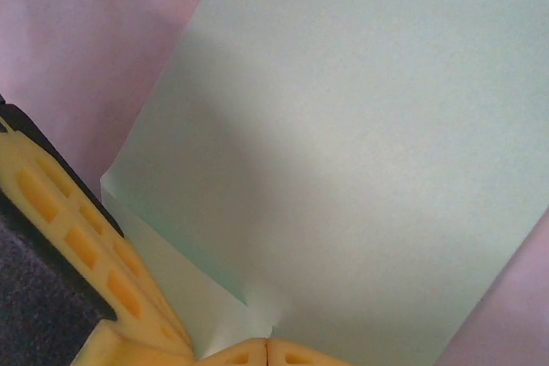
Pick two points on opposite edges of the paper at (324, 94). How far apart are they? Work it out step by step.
Physical size ≈ 9.8 cm
Edges: (197, 10), (528, 231)
Size in pixels = √((528 − 197)² + (231 − 10)²) = 398 px
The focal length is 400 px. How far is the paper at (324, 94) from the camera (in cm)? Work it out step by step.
Distance = focal length × physical size ÷ size in pixels = 400 × 9.8 ÷ 398 = 9.8 cm
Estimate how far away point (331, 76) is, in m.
0.094
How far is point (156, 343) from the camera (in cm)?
7.3
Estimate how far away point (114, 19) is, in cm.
12.0
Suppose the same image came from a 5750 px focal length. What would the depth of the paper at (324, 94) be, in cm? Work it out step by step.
Distance = focal length × physical size ÷ size in pixels = 5750 × 9.8 ÷ 398 = 141.6 cm
